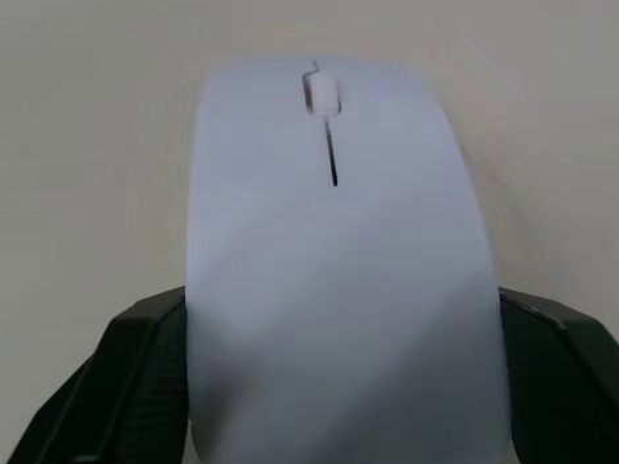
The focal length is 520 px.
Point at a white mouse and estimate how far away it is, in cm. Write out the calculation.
Pixel: (349, 394)
Opposite edges: (186, 297), (495, 284)
Size in pixels = sqrt((495 - 186)**2 + (297 - 284)**2) = 309 px
True size ~ 5.1 cm
Depth = focal length * true size / size in pixels = 520 * 5.1 / 309 = 8.6 cm
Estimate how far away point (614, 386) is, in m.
0.063
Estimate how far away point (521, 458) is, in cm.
8.1
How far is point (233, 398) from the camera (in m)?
0.081
